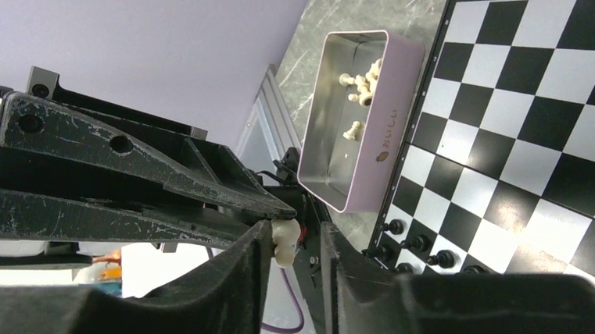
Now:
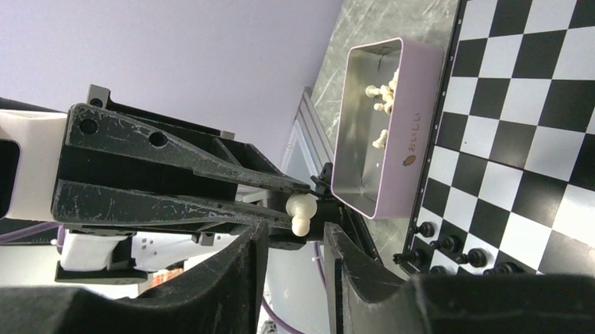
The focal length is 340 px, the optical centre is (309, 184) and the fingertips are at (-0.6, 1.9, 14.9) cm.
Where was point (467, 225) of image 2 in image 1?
[437, 227]
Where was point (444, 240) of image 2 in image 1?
[414, 240]
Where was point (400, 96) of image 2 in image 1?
[379, 91]
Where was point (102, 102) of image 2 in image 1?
[49, 90]
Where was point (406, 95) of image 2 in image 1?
[386, 91]
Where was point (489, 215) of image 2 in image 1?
[461, 220]
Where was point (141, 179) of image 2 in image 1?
[95, 183]
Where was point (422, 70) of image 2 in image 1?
[404, 67]
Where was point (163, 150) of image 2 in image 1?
[127, 158]
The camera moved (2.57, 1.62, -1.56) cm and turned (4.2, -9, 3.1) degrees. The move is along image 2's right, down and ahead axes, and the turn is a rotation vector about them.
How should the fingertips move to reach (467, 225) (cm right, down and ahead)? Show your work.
Same point in image 1: (437, 227)
Lens distortion: small
With the camera's turn undone = (437, 227) rotated by (-4.2, 9, -3.1) degrees = (508, 248)
Disparity in x = 508 - 467 = 41 px
Pixels from centre = 508 - 309 = 199 px
Depth = (focal length * move right - pixels from centre * move ahead) / disparity = (340 * 2.57 - 199 * (-1.56)) / 41 = (873.8 - (-310.44)) / 41 = 1184.24 / 41 = 28.9 cm
Right of the camera = (x - centre x) * depth / focal length = (467 - 309) * 28.9 / 340 = 13.4 cm
Down from the camera = (y - centre y) * depth / focal length = (225 - 184) * 28.9 / 340 = 3.5 cm
Offset = (right, down, depth) - fingertips = (13.4, 3.5, 28.9) - (-0.6, 1.9, 14.9) = (14.0, 1.6, 14.0) cm
Between the fingers? no
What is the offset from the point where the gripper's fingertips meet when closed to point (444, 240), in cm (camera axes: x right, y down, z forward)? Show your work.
Same point in image 1: (414, 240)
Lens distortion: small
With the camera's turn undone = (414, 240) rotated by (-4.2, 9, -3.1) degrees = (482, 263)
Disparity in x = 482 - 444 = 38 px
Pixels from centre = 482 - 309 = 173 px
Depth = (focal length * move right - pixels from centre * move ahead) / disparity = (340 * 2.57 - 173 * (-1.56)) / 38 = (873.8 - (-269.88)) / 38 = 1143.68 / 38 = 30.1 cm
Right of the camera = (x - centre x) * depth / focal length = (444 - 309) * 30.1 / 340 = 12.0 cm
Down from the camera = (y - centre y) * depth / focal length = (240 - 184) * 30.1 / 340 = 5.0 cm
Offset = (right, down, depth) - fingertips = (12.0, 5.0, 30.1) - (-0.6, 1.9, 14.9) = (12.6, 3.1, 15.2) cm
Between the fingers? no
